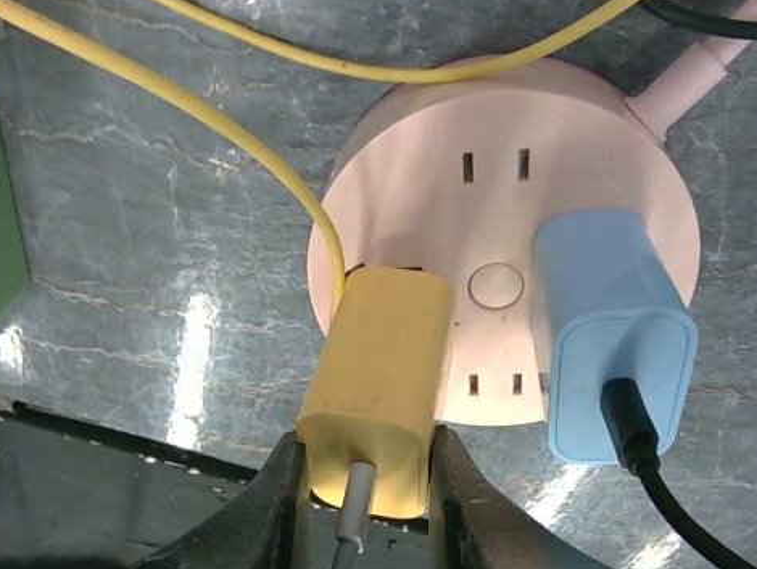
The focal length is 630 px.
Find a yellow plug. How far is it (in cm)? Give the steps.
Pixel: (368, 408)
Endpoints: (312, 381), (435, 398)
Size in pixels = √((435 - 312)² + (398 - 381)²) = 124 px
True size ≈ 2.6 cm
Depth = focal length × true size / size in pixels = 630 × 2.6 / 124 = 13.2 cm
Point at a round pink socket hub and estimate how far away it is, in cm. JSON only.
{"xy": [451, 174], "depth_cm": 14.7}
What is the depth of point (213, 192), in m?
0.187
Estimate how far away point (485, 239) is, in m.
0.157
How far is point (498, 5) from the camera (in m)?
0.149
